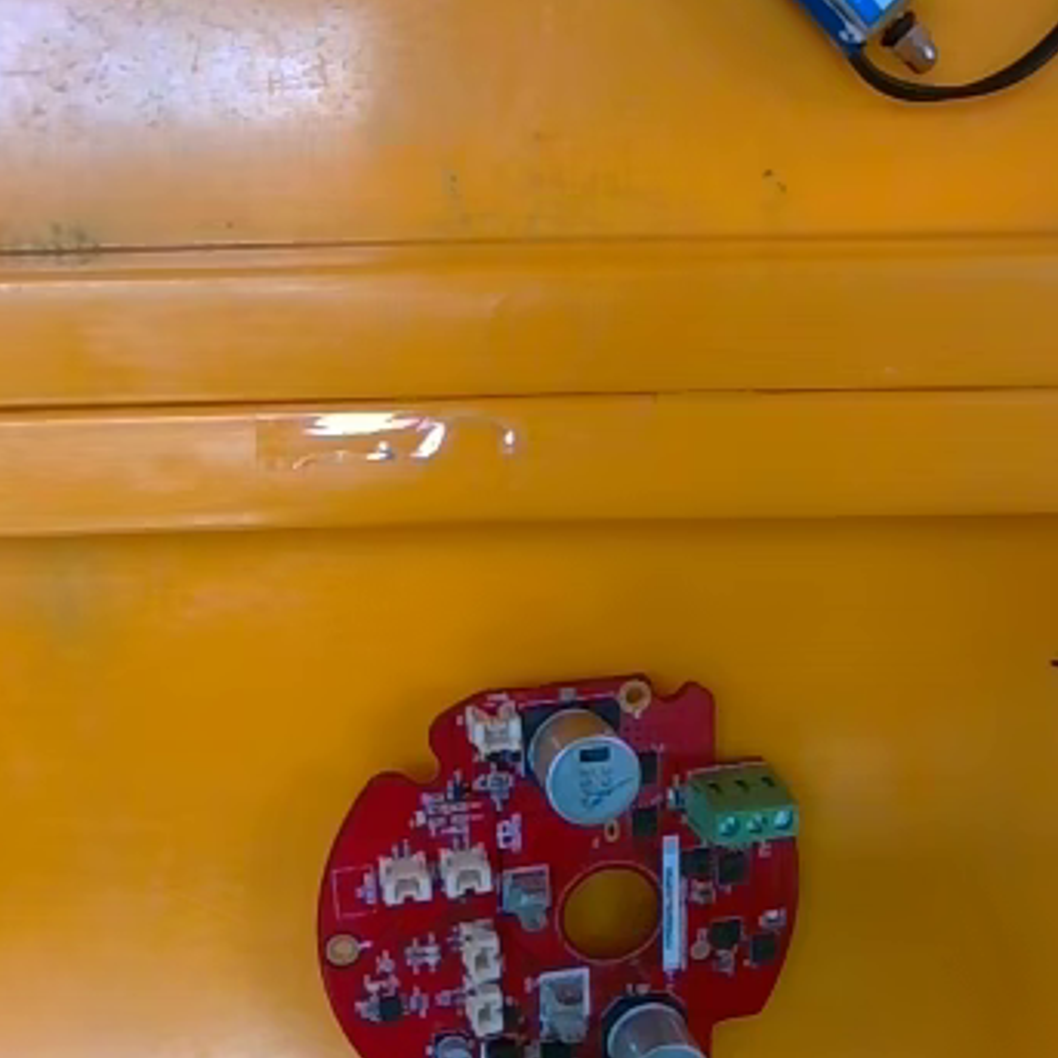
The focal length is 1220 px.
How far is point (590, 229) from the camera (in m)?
0.20
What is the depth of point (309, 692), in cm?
22.2
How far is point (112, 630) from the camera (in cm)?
21.8
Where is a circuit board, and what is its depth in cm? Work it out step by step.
Location: (451, 923)
Endpoints: (363, 1057), (728, 759)
Apparent size = √((728 - 363)² + (1057 - 759)²) = 471 px
Real size ≈ 8.8 cm
Distance from the camera = focal length · real size / apparent size = 1220 · 8.8 / 471 = 22.8 cm
